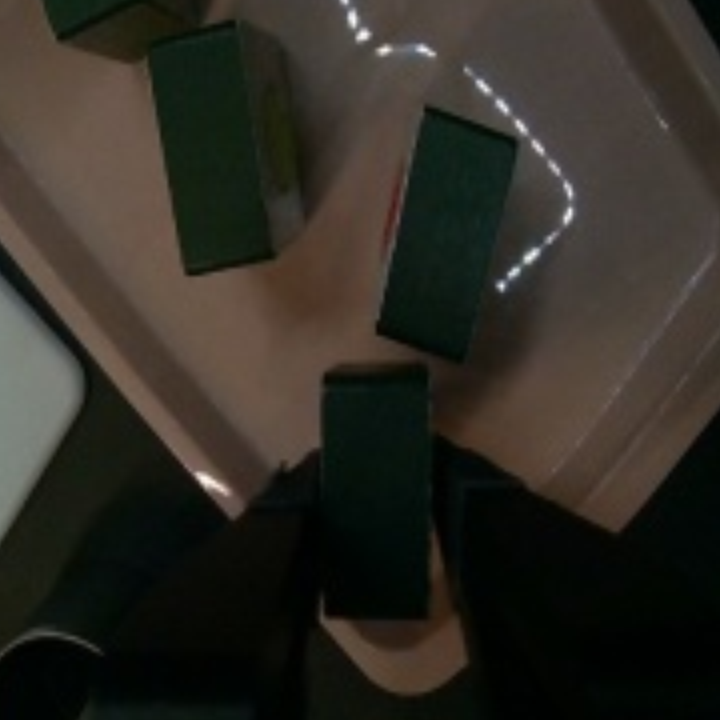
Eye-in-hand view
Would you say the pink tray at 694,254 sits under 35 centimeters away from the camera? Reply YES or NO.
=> YES
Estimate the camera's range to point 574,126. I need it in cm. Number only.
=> 16.0
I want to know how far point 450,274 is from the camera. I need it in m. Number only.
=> 0.128
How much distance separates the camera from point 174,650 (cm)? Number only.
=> 7.4
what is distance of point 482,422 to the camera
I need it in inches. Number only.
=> 6.9
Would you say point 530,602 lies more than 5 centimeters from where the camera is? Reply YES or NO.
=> YES
